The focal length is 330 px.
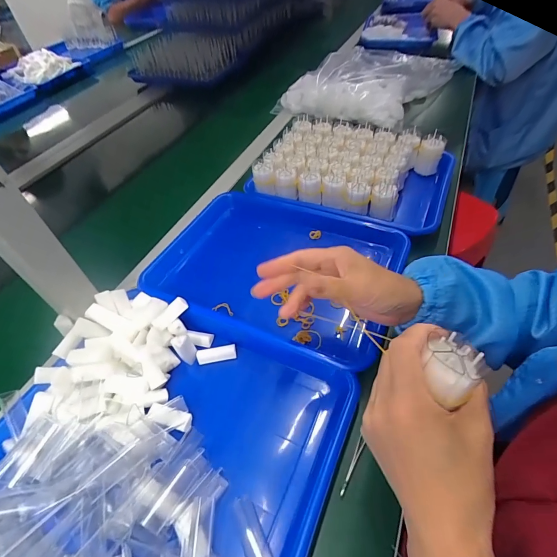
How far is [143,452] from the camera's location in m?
0.313

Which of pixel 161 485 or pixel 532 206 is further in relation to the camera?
pixel 532 206

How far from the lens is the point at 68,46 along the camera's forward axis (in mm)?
1459

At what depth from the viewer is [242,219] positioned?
574mm

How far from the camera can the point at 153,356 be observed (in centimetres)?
37.1

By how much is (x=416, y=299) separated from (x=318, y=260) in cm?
10.2

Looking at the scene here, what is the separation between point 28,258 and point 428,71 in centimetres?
103.9

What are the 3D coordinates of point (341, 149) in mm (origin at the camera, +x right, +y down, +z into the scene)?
(113, -232, 603)

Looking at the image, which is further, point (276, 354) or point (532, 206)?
point (532, 206)

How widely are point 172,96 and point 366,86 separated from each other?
0.675 meters

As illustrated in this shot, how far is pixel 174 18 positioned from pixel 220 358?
1.223 meters

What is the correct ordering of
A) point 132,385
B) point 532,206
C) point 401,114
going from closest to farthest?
point 132,385
point 401,114
point 532,206

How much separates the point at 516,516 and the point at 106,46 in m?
1.868

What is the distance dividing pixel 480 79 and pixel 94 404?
3.939ft

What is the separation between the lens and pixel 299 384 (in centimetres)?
38.3

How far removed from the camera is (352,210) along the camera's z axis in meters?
0.538

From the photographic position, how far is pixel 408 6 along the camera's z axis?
1.393 meters

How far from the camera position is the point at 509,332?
0.319 metres

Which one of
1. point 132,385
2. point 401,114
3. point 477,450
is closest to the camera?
point 477,450

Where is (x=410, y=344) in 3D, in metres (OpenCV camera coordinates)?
(0.088, 0.044, 0.223)

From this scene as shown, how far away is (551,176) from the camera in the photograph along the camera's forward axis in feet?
5.486

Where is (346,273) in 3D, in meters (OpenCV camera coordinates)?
(0.065, -0.005, 0.321)

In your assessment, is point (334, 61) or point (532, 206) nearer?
point (334, 61)
